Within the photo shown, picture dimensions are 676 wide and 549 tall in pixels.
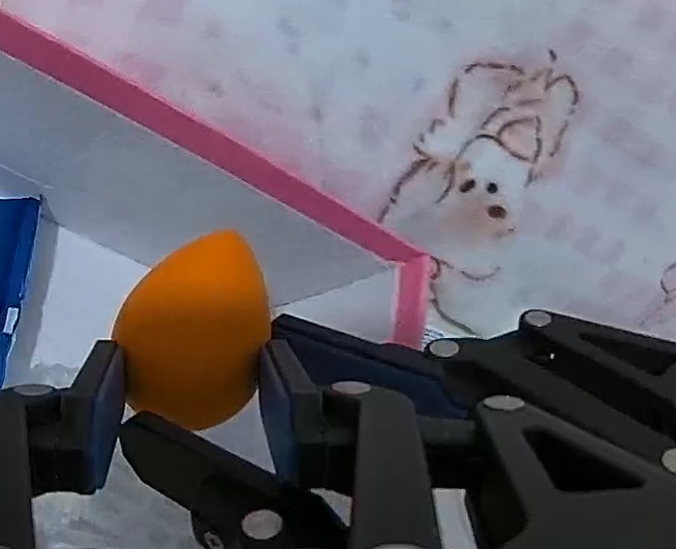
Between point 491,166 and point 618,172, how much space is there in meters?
0.089

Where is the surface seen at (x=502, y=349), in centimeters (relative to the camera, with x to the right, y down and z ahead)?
(3.9, 1.8, 16.2)

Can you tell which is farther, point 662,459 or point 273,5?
point 273,5

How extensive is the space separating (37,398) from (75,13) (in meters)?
0.157

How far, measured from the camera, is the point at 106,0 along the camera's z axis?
208 mm

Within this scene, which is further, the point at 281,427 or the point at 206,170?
the point at 206,170

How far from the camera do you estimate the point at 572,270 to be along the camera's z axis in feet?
1.244

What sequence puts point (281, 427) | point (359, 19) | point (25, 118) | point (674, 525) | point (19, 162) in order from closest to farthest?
point (674, 525) → point (281, 427) → point (25, 118) → point (19, 162) → point (359, 19)

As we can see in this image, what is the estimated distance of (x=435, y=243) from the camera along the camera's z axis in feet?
1.076

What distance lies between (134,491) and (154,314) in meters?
0.119

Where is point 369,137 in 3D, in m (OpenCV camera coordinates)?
(0.013, -0.052, 0.265)

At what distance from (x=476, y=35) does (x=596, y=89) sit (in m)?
0.084

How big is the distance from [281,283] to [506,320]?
6.90 inches

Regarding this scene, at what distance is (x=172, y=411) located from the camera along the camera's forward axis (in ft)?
0.505

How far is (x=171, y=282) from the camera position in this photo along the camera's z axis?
148 mm

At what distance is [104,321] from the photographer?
0.267 m

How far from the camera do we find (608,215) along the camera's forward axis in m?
0.358

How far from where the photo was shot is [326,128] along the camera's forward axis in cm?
25.3

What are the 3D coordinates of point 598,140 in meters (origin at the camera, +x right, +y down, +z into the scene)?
(0.130, -0.061, 0.326)

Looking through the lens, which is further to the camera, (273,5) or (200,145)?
(273,5)

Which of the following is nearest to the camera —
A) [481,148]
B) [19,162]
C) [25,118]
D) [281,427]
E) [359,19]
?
[281,427]

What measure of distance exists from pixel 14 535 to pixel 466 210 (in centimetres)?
27.2

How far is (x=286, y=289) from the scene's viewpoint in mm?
277
